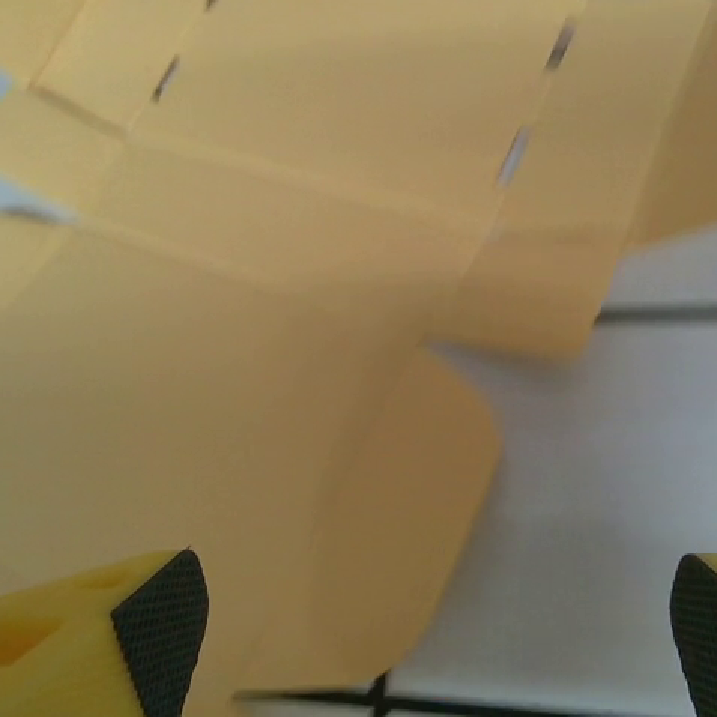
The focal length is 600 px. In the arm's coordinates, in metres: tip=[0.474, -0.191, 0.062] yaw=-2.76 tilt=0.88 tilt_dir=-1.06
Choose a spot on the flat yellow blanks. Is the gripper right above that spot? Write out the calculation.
Flat yellow blanks: at (253, 301)
Going straight down, the gripper lands at: (473, 595)
Offset right in the picture ≈ -0.066 m
Offset up in the picture ≈ 0.087 m
Picture right, in the arm's axes = (cos(yaw), sin(yaw)) = (cos(-2.76), sin(-2.76)) = (-0.928, -0.372)
Picture up, in the arm's axes = (-sin(yaw), cos(yaw)) = (0.372, -0.928)
Move = offset right × picture right + offset up × picture up = -0.066 × (-0.928, -0.372) + 0.087 × (0.372, -0.928) = (0.094, -0.056) m
Target = tip + move = (0.474, -0.191) + (0.094, -0.056) = (0.568, -0.247) m
Distance to move = √(0.094² + (-0.056)²) = 0.109 m
Lined up (within 0.02 m)? 0.109 ≥ 0.02, so no
